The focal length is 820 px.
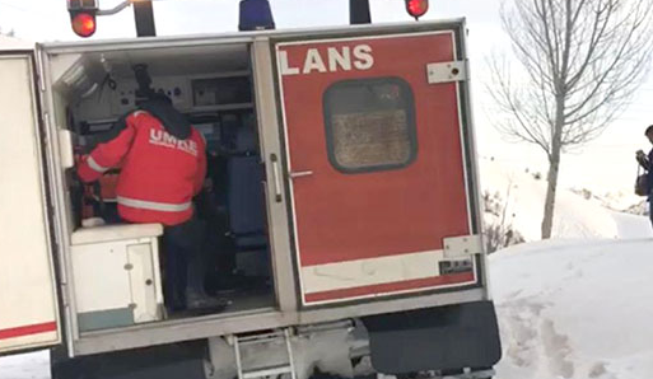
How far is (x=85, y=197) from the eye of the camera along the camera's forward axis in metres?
5.95

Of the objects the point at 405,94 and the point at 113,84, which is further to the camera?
the point at 113,84

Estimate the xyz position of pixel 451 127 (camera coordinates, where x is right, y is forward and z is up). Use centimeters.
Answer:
(83, 542, 41)

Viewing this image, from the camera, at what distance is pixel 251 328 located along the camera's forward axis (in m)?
5.29

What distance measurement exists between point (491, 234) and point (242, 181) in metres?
16.8

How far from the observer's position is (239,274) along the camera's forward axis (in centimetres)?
746

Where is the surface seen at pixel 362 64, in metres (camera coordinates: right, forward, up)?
(0.23, 5.36, 0.82)

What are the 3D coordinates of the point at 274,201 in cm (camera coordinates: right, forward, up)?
(-33, 529, -8)

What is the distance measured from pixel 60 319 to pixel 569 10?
15.5m

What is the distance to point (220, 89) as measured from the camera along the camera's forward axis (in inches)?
293

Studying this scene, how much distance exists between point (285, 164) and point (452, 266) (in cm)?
131

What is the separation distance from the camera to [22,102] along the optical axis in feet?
16.3

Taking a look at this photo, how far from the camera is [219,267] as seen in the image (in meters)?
7.36

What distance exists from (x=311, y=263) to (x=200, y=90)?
2687mm

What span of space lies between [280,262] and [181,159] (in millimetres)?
1095

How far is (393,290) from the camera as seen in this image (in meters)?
5.40

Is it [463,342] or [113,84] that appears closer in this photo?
[463,342]

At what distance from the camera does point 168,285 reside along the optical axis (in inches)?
239

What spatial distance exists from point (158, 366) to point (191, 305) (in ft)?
2.28

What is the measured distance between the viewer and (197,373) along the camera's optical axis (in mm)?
5425

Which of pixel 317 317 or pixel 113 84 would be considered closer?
pixel 317 317
